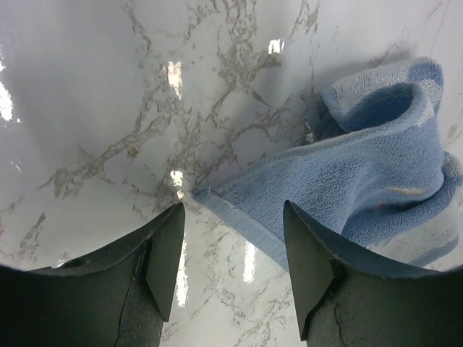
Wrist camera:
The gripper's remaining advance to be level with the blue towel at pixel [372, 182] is 3 cm.
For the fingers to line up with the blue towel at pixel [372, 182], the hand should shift 9 cm right.
